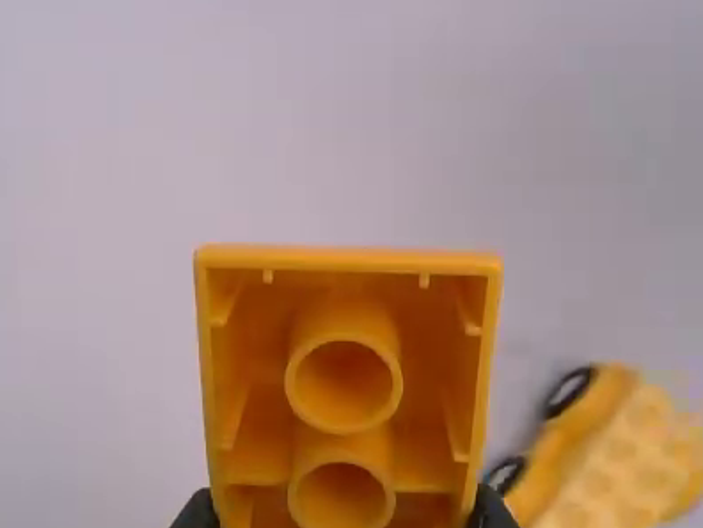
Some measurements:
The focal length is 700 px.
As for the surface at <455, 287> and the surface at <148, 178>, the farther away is the surface at <148, 178>.
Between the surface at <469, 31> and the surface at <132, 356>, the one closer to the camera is the surface at <132, 356>.
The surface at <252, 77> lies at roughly 0.321 metres from the camera.
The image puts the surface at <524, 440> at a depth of 0.283 metres.
